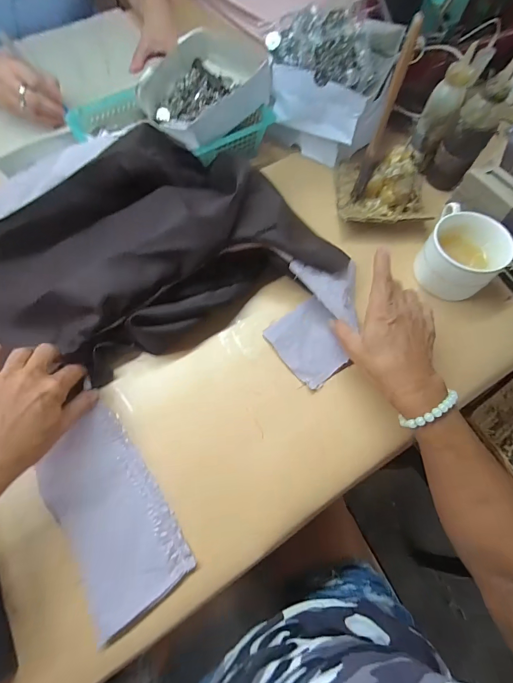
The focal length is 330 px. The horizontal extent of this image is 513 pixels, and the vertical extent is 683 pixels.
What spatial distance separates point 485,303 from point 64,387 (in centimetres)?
48.1

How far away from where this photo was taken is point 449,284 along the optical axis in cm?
37.5

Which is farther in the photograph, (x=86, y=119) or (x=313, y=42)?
(x=86, y=119)

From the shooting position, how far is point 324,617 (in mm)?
336

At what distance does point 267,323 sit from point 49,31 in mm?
753

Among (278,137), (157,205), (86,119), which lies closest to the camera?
(157,205)

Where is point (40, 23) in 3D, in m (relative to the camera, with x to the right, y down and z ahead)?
(-0.416, -0.613, 0.628)

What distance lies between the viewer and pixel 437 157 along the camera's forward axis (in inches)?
17.54

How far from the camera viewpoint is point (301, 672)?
239mm

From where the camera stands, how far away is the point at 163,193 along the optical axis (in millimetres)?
344

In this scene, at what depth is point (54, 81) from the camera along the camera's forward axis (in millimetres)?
484

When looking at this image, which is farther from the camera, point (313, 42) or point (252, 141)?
point (252, 141)

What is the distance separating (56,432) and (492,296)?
1.644 feet

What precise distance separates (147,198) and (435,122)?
15.24 inches

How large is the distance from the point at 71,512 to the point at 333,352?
0.31 meters

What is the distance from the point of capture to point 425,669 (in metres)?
0.20

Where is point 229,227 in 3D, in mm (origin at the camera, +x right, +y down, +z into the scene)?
(-29, -120, 344)

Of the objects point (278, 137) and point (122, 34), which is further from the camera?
point (122, 34)

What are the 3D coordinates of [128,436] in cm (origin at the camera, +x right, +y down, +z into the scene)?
(-13.7, 10.1, 34.5)

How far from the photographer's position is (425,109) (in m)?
0.43

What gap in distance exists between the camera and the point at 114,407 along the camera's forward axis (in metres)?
0.35

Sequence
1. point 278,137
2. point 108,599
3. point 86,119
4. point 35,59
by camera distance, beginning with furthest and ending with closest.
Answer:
1. point 35,59
2. point 278,137
3. point 86,119
4. point 108,599

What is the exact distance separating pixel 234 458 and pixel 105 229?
0.29 m
